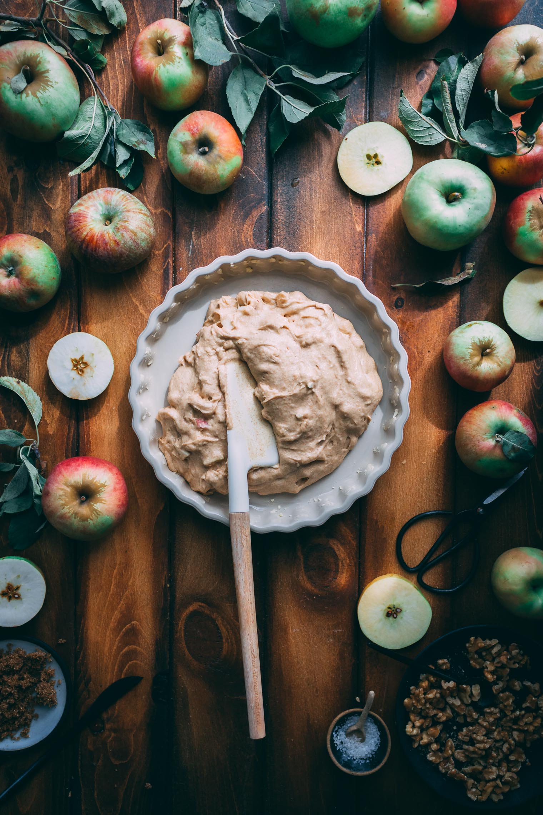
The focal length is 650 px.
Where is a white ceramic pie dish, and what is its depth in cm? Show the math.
Position in the image: (182, 336)
Opposite edges: (173, 287), (378, 476)
Size in the image = sqrt((378 - 173)^2 + (476 - 287)^2) = 279 px
Real size: about 25.5 cm
Depth = focal length * real size / size in the image = 650 * 25.5 / 279 = 59.4 cm
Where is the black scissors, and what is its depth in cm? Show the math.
Position in the image: (456, 544)
Opposite edges: (412, 572), (524, 468)
Size in the image = sqrt((524 - 412)^2 + (572 - 468)^2) = 153 px
Real size: about 14.3 cm
Depth = focal length * real size / size in the image = 650 * 14.3 / 153 = 60.8 cm
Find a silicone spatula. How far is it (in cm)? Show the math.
Position in the image: (240, 460)
Opposite edges: (240, 359), (253, 737)
Size in the image = sqrt((253 - 240)^2 + (737 - 359)^2) = 378 px
Real size: about 32.3 cm
Depth = focal length * real size / size in the image = 650 * 32.3 / 378 = 55.5 cm
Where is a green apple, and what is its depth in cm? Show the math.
Position in the image: (448, 204)
Opposite edges: (409, 233), (485, 174)
Size in the image = sqrt((485 - 409)^2 + (233 - 174)^2) = 96 px
Real size: about 8.5 cm
Depth = focal length * real size / size in the image = 650 * 8.5 / 96 = 57.6 cm
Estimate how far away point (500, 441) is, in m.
0.578
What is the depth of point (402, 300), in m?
0.619
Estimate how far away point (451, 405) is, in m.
0.617
